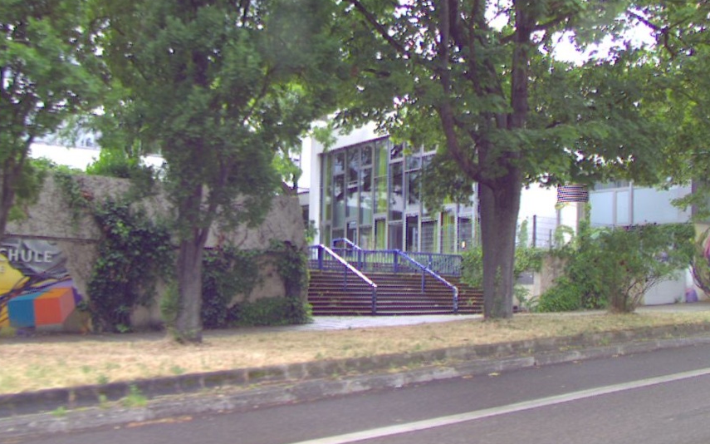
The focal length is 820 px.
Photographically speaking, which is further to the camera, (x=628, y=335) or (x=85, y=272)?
(x=85, y=272)

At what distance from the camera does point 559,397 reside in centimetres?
986

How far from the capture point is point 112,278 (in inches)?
747

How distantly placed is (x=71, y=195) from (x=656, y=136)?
572 inches

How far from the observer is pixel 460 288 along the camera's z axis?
2858cm

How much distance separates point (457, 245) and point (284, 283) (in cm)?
1336

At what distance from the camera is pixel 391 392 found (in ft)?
32.6

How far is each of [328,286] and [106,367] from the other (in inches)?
726

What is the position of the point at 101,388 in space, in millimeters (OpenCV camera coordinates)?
(-2613, 1655, 8222)

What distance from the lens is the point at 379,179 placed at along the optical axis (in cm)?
5350

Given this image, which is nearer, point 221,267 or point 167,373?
point 167,373

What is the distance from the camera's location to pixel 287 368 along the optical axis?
10169 millimetres

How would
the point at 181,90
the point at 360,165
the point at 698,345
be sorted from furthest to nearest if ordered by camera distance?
the point at 360,165, the point at 698,345, the point at 181,90

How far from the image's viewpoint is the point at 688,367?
41.9ft

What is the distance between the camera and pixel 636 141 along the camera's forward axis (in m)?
19.2

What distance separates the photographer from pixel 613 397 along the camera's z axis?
9956 mm

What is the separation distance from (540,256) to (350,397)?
21612mm

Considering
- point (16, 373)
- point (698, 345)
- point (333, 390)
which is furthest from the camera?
point (698, 345)

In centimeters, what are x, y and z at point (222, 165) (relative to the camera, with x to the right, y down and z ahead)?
(-207, -84, 1271)

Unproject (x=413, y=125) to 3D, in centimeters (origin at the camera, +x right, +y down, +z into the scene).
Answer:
(168, -276, 2514)

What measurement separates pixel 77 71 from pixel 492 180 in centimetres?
903

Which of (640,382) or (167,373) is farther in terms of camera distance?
(640,382)

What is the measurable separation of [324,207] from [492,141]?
3585cm
